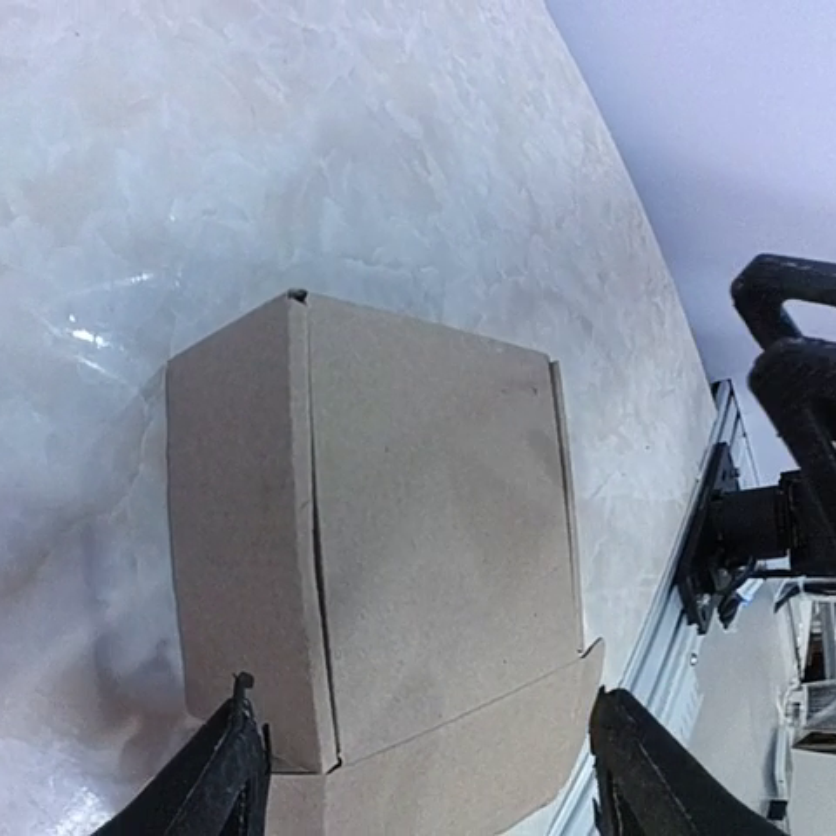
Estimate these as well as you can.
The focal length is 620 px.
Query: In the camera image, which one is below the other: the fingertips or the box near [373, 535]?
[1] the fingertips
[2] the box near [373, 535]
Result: 1
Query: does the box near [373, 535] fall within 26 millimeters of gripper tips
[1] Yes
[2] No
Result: 2
